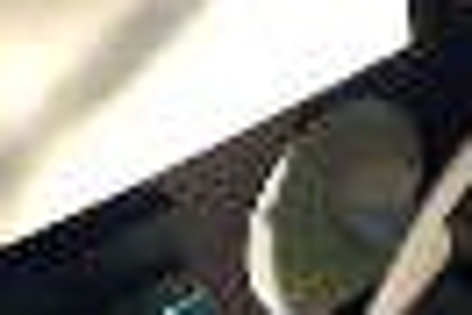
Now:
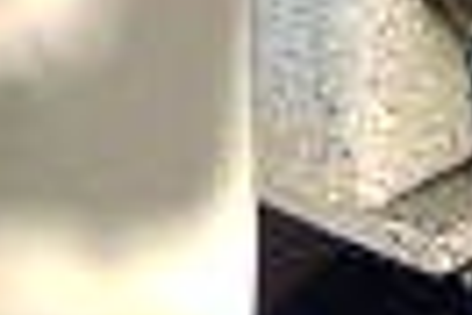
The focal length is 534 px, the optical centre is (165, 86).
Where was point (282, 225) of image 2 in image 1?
out of view
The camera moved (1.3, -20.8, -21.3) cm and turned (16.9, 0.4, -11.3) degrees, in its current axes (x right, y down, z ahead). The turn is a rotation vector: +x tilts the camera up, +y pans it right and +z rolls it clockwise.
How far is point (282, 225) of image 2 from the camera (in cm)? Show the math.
In image 1: out of view, so can't triangulate
Depth ≈ 136.3 cm
